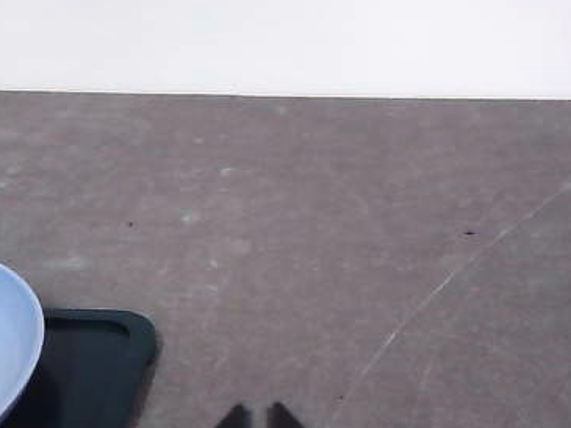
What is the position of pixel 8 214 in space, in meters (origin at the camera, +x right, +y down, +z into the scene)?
(-0.194, 0.000, 0.490)

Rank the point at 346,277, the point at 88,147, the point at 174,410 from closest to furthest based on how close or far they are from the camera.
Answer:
the point at 174,410
the point at 346,277
the point at 88,147

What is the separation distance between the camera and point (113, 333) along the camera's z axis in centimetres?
36.2

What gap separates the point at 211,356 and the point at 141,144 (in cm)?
30.9

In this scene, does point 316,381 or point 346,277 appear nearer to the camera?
point 316,381

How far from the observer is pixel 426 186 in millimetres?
547

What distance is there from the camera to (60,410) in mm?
311

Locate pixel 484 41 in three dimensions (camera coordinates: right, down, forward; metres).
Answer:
(0.193, -0.168, 0.714)

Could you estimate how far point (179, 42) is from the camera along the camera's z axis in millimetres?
722

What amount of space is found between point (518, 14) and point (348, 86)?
6.80 inches

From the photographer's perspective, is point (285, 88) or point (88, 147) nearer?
point (88, 147)

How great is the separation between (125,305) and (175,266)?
50mm

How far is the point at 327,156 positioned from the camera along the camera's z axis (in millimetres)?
597

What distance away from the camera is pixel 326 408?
1.054ft

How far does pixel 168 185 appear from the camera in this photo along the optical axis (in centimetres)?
54.2

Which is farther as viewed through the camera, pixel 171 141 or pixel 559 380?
pixel 171 141

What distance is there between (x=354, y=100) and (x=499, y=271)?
343mm

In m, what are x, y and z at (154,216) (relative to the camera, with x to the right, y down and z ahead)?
(-0.092, 0.002, 0.492)

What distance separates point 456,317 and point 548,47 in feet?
1.391

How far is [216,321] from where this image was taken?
38.2 centimetres

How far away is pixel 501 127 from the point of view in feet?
2.194

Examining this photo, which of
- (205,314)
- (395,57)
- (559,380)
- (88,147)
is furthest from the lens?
(395,57)

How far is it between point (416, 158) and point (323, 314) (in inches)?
9.77
